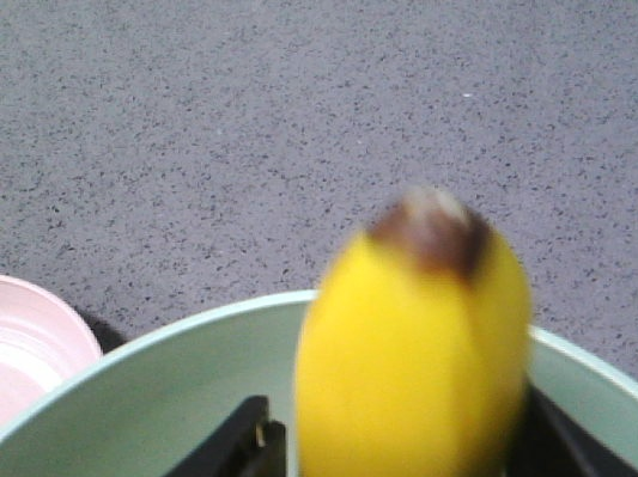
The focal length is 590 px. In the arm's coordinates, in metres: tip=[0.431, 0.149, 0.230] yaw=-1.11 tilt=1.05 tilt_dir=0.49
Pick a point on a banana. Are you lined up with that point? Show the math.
Banana: pixel (413, 346)
Spot straight below the gripper: (394, 434)
Gap right in the picture ~ 0.004 m
Gap up in the picture ~ 0.000 m
Picture right, in the arm's axes = (cos(yaw), sin(yaw)) = (cos(-1.11), sin(-1.11)) = (0.445, -0.896)
Picture up, in the arm's axes = (-sin(yaw), cos(yaw)) = (0.896, 0.445)
Move = gap right * picture right + gap up * picture up = 0.004 * (0.445, -0.896) + 0.000 * (0.896, 0.445) = (0.002, -0.004) m
New position = tip + move = (0.431, 0.149) + (0.002, -0.004) = (0.433, 0.145) m
Length of the move = sqrt(0.002**2 + (-0.004)**2) = 0.004 m
Lined up (within 0.02 m)? 0.004 < 0.02, so yes
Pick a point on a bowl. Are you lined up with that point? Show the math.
Bowl: pixel (115, 427)
Spot straight below the gripper: (394, 434)
Gap right in the picture ~ -0.076 m
Gap up in the picture ~ 0.020 m
Picture right, in the arm's axes = (cos(yaw), sin(yaw)) = (cos(-1.11), sin(-1.11)) = (0.445, -0.896)
Picture up, in the arm's axes = (-sin(yaw), cos(yaw)) = (0.896, 0.445)
Move = gap right * picture right + gap up * picture up = -0.076 * (0.445, -0.896) + 0.020 * (0.896, 0.445) = (-0.016, 0.077) m
New position = tip + move = (0.431, 0.149) + (-0.016, 0.077) = (0.415, 0.226) m
Length of the move = sqrt((-0.016)**2 + 0.077**2) = 0.079 m
Lined up (within 0.02 m)? 0.079 >= 0.02, so no
